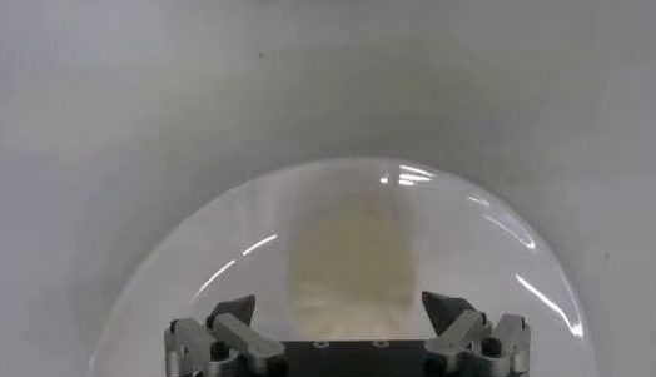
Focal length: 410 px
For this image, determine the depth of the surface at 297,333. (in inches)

10.0in

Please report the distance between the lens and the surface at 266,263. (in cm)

24.4cm

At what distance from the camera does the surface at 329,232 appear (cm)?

24.7cm

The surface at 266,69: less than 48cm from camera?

Yes

